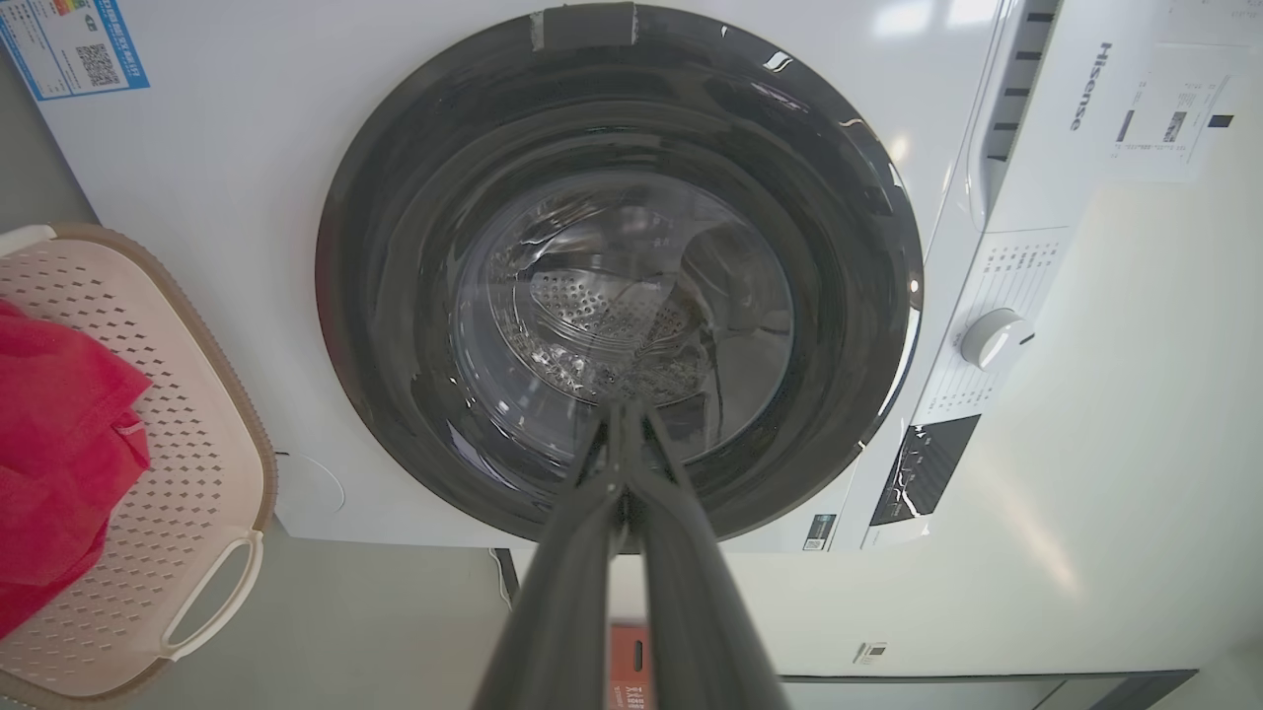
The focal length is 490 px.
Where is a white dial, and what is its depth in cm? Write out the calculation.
Position in the image: (1002, 331)
Edges: (976, 366), (1016, 313)
Size in pixels = √((1016 − 976)² + (366 − 313)²) = 66 px
Real size ≈ 5.7 cm
Depth = focal length × real size ÷ size in pixels = 490 × 5.7 ÷ 66 = 42.3 cm
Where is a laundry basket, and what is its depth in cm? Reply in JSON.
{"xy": [115, 624], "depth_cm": 36.0}
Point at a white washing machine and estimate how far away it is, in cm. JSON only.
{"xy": [506, 210], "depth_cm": 39.8}
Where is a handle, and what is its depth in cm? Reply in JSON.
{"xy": [173, 652], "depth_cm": 35.2}
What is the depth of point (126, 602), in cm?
37.5
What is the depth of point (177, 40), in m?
0.335
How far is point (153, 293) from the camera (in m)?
0.359
